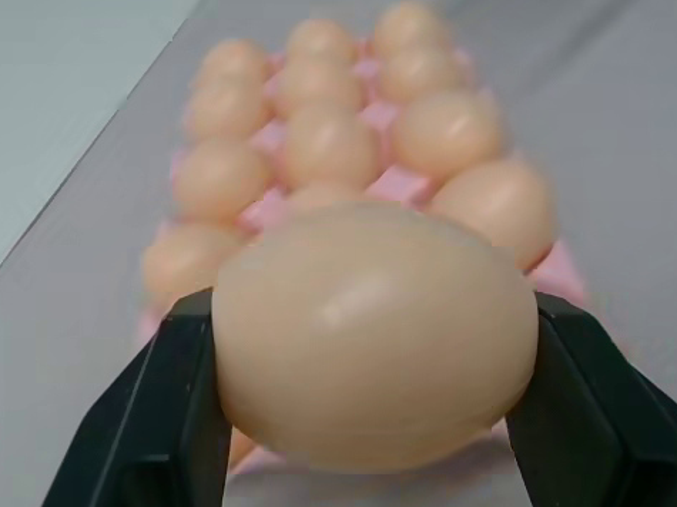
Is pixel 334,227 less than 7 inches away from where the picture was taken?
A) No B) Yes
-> B
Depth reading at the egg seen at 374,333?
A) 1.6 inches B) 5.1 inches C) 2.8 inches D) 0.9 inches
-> C
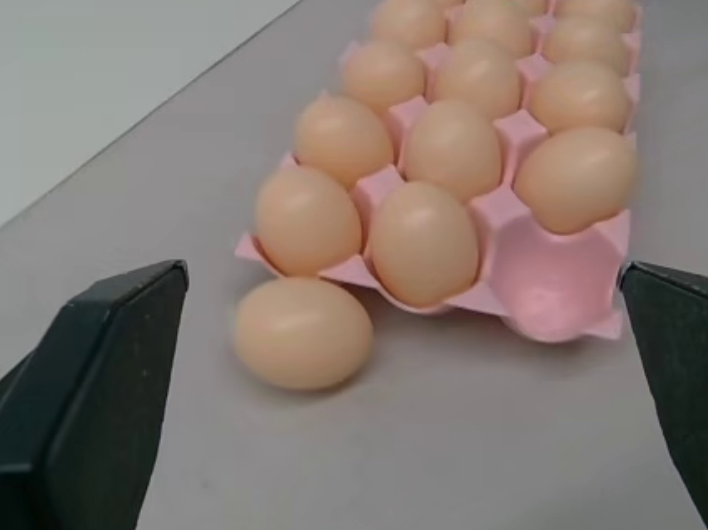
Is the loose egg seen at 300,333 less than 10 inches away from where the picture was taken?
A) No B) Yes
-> B
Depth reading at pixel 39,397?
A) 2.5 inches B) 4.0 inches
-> A
